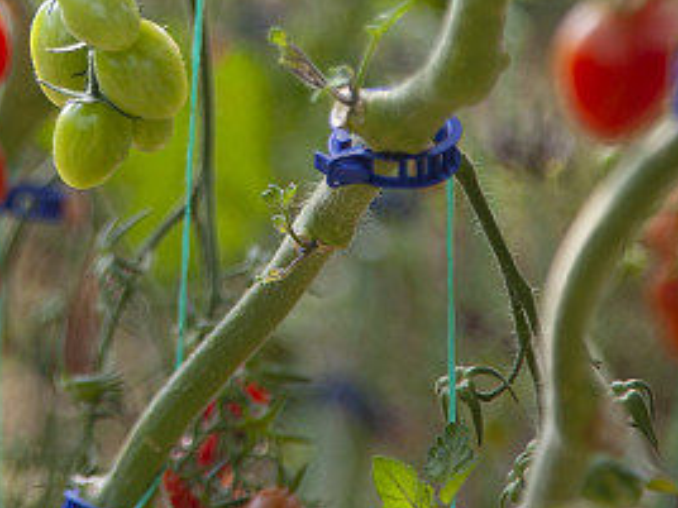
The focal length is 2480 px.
<question>how long the blue plastic plant clip near (390, 163) in real life
Report lengths in metres.</question>
<answer>Around 0.040 m</answer>
<question>In this picture, how far from the camera is the blue plastic plant clip near (390, 163) in metres?</question>
<answer>Around 0.686 m</answer>
